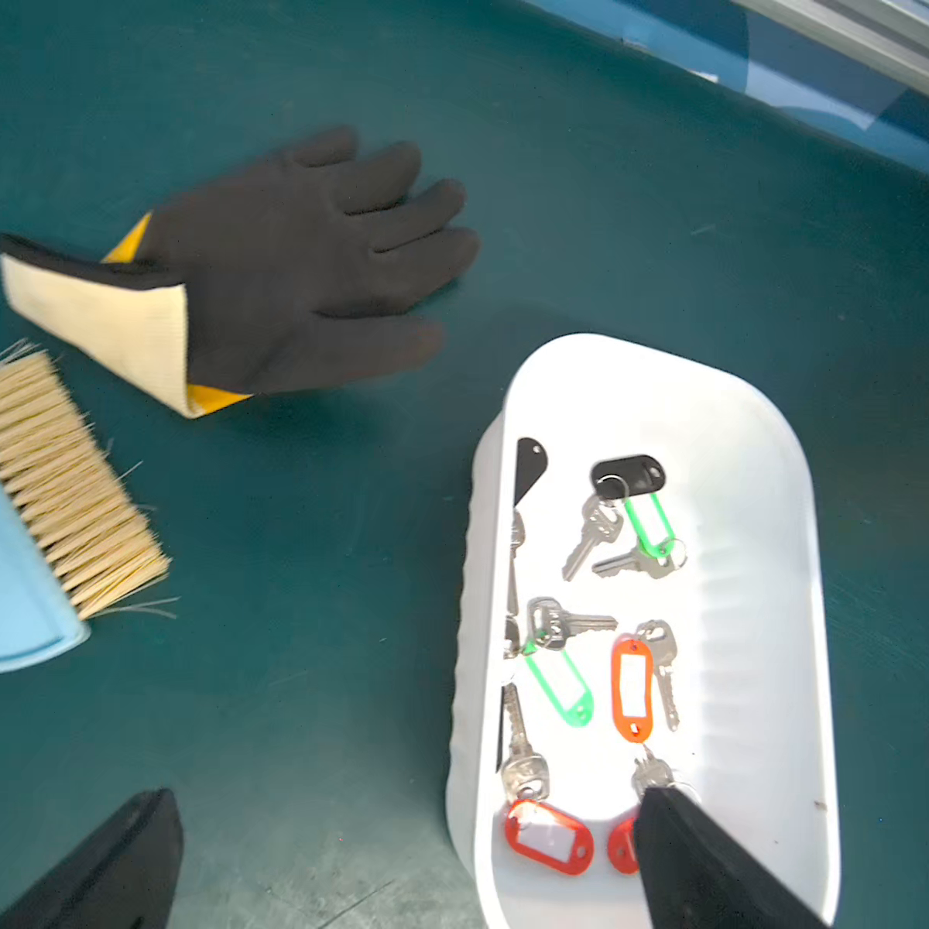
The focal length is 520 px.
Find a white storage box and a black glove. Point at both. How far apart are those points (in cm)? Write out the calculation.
White storage box: at (605, 398), depth ~ 25.6 cm
Black glove: at (301, 253), depth ~ 24.5 cm
Gap in the image plane ~ 16.0 cm
Depth gap = 25.6 - 24.5 = 1.1 cm
Total distance = sqrt(gap in the image plane**2 + depth gap**2) = sqrt(16.0**2 + 1.1**2) = 16.0 cm
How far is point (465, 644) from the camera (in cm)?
22.9
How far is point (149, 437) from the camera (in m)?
0.23
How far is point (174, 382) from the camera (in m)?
0.22
